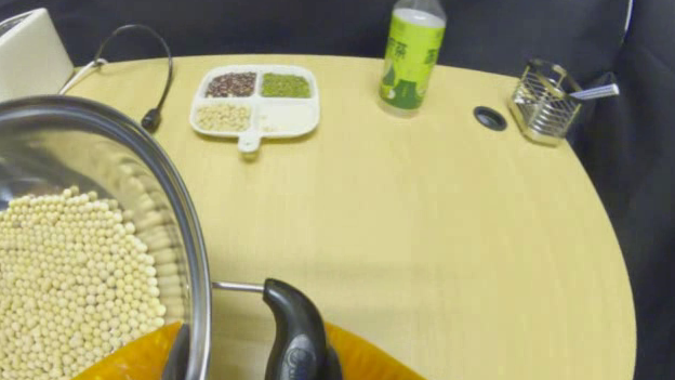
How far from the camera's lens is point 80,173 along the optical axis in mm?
179

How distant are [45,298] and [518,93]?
63.8 centimetres

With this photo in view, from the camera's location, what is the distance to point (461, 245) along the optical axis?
34.3 cm

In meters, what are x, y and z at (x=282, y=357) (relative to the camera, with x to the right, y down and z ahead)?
(-0.015, 0.065, 0.106)

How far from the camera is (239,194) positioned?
0.349m

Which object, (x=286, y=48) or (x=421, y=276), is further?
(x=286, y=48)

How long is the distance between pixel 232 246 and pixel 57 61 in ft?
1.574

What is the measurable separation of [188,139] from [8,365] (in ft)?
1.129

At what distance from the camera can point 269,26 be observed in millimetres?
568

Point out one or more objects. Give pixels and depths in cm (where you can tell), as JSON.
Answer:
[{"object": "wire basket", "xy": [546, 103]}, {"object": "green bottle", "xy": [408, 49], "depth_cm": 38.0}, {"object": "round wooden table", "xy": [433, 227], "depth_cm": 35.3}]

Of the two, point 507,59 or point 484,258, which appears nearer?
point 484,258

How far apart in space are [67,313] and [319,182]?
0.921ft

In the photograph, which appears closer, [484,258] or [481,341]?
[481,341]

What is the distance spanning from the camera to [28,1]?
0.368 m

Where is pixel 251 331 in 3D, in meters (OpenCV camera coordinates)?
(-0.064, 0.131, 0.254)

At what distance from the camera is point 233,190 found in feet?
1.154

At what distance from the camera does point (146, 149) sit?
0.139m

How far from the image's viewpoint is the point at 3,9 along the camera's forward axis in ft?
1.147
